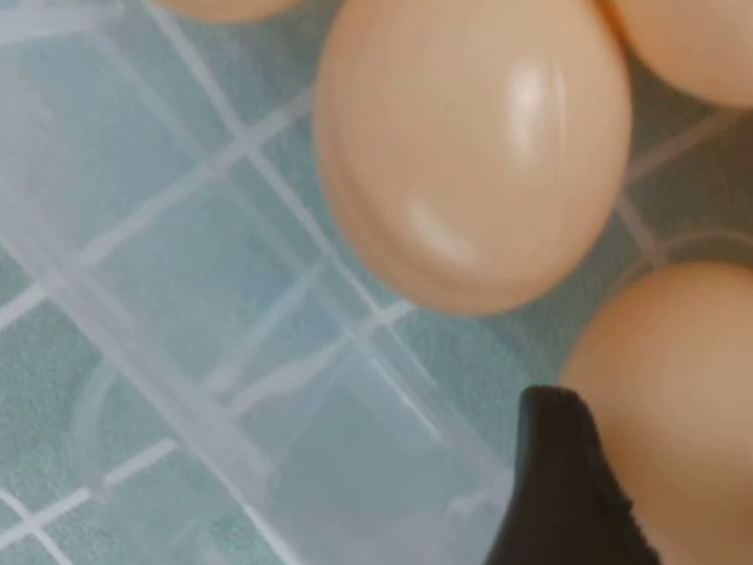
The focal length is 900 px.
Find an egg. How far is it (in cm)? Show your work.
Location: (473, 111)
Endpoints: (314, 117), (630, 117)
Size in pixels = 630 - 314 = 316 px
Actual size ≈ 4.0 cm
Distance from the camera = focal length · actual size / size in pixels = 900 · 4.0 / 316 = 11.4 cm
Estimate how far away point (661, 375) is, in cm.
11.6
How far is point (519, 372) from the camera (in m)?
0.15
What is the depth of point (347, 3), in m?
0.12
